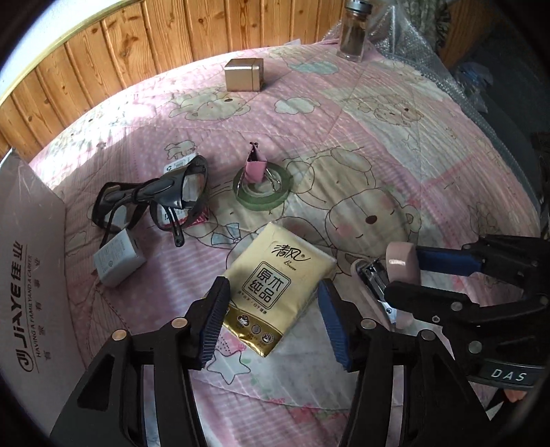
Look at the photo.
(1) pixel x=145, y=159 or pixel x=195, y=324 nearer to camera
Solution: pixel x=195, y=324
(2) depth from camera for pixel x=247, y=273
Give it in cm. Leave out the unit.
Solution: 12.5
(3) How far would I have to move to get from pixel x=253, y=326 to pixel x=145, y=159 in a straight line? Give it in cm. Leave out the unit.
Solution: 21.0
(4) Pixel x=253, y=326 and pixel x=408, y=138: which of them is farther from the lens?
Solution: pixel x=408, y=138
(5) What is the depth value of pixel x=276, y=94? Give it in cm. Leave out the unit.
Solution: 26.4
